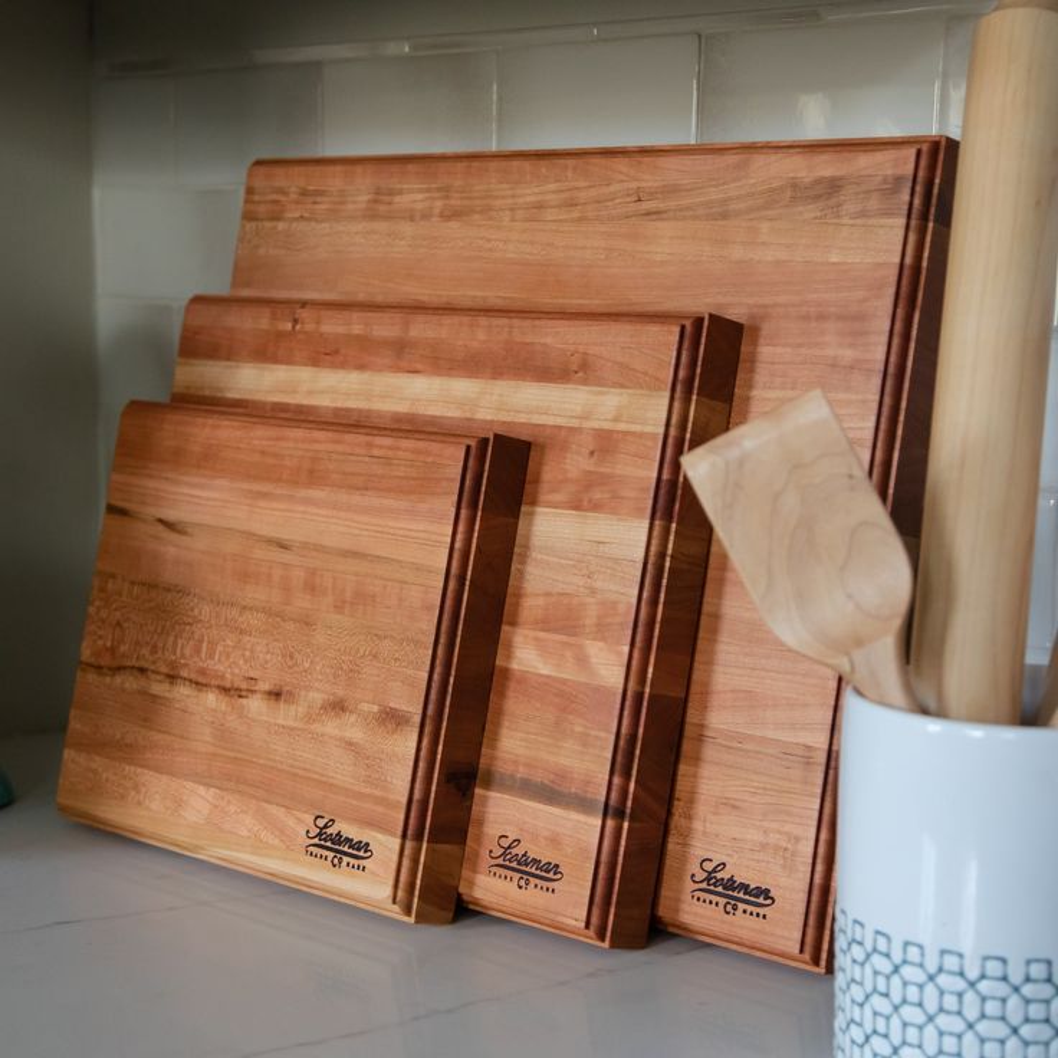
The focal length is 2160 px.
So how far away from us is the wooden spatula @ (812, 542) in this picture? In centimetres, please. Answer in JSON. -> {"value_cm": 87.3}
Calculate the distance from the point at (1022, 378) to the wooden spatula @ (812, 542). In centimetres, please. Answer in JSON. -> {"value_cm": 12.0}
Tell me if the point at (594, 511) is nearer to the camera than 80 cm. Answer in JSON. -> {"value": false}
